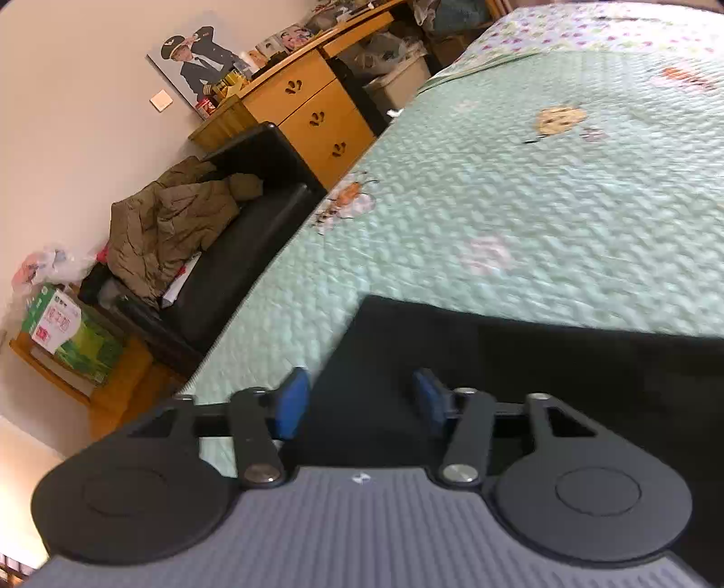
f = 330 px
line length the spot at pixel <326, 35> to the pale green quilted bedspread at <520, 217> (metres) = 1.298
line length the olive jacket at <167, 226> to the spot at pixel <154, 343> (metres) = 0.424
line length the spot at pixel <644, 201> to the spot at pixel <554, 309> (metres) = 0.159
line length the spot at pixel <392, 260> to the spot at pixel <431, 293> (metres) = 0.073
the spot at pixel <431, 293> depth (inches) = 12.2
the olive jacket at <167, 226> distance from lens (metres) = 0.971
